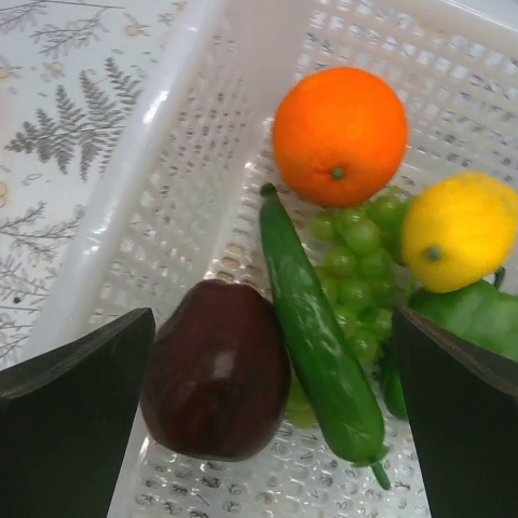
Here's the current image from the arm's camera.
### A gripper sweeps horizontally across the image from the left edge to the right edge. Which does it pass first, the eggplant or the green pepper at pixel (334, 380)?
the eggplant

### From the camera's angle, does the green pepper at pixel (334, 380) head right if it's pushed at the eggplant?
no

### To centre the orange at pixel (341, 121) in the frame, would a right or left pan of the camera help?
right

